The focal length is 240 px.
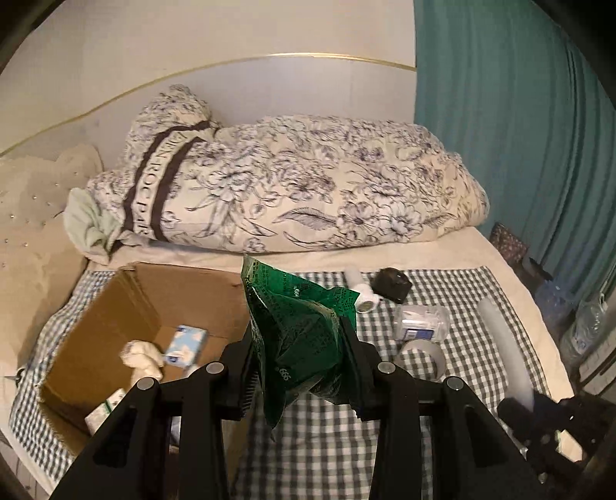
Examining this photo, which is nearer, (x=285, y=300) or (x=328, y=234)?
(x=285, y=300)

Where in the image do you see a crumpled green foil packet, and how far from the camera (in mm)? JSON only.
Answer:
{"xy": [297, 331], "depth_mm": 86}

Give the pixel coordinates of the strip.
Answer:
(504, 346)

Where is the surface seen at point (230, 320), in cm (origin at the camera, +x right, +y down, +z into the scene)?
(-10.0, 8.2, 32.9)

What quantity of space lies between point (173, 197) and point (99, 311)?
0.315m

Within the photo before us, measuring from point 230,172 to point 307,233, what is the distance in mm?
227

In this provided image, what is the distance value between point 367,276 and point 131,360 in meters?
0.468

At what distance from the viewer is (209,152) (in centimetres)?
53.2

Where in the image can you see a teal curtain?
(520, 135)

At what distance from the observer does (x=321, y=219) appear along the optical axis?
509 mm

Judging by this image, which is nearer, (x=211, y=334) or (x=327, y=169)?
(x=211, y=334)

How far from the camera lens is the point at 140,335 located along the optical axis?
0.327 metres

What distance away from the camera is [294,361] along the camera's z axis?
0.276 ft

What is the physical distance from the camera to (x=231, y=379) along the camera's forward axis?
75mm

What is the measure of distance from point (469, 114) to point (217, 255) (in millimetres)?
1481

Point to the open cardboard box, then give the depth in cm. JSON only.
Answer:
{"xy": [127, 308], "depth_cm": 30.1}

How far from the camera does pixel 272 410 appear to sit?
0.085 metres

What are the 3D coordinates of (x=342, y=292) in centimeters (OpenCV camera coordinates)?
(2.5, 1.6, 13.2)

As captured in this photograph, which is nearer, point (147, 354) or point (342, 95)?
point (147, 354)

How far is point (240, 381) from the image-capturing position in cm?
7.3

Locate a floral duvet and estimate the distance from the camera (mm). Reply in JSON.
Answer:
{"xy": [308, 192], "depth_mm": 508}

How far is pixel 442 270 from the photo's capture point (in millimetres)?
470

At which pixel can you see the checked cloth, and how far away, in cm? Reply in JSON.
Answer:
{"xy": [471, 355], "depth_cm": 30.8}
